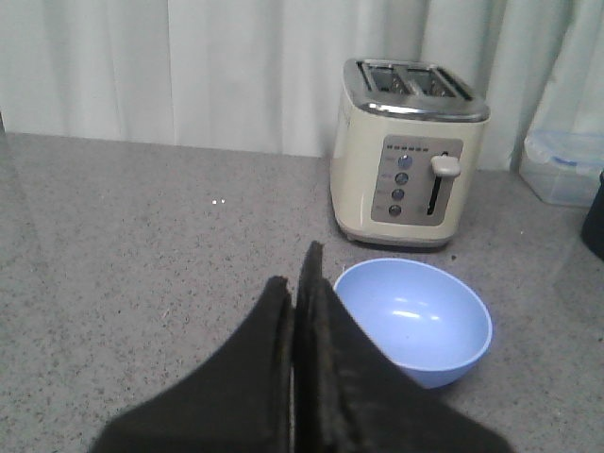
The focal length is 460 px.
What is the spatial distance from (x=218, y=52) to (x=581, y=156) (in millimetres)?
547

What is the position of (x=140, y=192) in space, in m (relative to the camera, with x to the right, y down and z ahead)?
(-0.223, -0.021, 0.642)

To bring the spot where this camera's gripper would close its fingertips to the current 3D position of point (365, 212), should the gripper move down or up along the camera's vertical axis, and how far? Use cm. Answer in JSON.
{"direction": "up", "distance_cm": 2.7}

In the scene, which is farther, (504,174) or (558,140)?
(504,174)

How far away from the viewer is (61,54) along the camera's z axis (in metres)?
0.708

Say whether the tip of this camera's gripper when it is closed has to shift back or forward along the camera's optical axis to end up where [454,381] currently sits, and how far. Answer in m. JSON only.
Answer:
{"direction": "forward", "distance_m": 0.288}

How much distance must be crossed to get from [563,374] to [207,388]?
1.471ft

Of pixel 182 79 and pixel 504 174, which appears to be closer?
pixel 182 79

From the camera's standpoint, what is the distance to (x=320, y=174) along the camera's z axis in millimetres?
731

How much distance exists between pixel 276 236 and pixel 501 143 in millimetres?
428

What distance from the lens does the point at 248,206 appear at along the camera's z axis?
24.84 inches

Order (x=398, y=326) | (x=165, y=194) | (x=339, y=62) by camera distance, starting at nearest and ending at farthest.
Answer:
(x=398, y=326) → (x=165, y=194) → (x=339, y=62)

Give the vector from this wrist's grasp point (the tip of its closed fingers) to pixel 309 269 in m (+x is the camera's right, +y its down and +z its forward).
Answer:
(0.002, -0.017, 0.005)

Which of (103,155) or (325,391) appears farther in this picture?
(103,155)

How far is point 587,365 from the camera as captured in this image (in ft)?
1.408

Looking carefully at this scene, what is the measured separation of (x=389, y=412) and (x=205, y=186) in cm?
62.9

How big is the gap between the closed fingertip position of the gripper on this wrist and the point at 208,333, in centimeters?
33.7

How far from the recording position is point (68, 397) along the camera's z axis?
14.39 inches

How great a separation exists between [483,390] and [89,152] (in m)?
0.642

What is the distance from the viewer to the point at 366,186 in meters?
0.515

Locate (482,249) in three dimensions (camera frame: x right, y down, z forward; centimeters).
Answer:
(22.3, 5.2, 57.9)

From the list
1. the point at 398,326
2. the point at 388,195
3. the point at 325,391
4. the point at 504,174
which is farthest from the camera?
the point at 504,174

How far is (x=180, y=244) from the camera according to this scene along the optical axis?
0.543 meters

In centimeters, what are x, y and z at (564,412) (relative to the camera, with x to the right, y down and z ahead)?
(21.4, 16.8, 38.3)

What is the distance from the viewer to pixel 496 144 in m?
0.763

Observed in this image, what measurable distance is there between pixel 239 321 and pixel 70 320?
0.507 ft

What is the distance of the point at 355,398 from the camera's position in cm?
6.4
